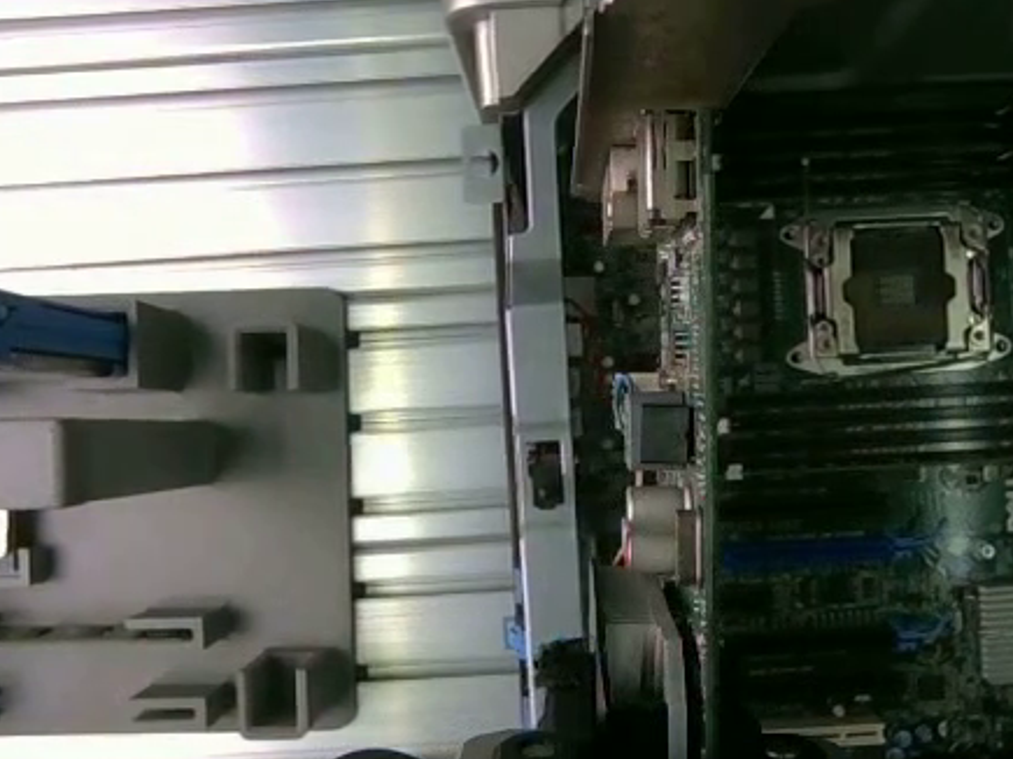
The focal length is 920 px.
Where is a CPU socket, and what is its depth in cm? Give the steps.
Location: (897, 278)
Edges: (807, 295), (989, 285)
Apparent size = √((989 − 807)² + (295 − 285)²) = 182 px
True size ≈ 8.3 cm
Depth = focal length × true size / apparent size = 920 × 8.3 / 182 = 42.0 cm
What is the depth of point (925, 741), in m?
0.415
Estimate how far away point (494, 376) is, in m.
0.434
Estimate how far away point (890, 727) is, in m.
0.415
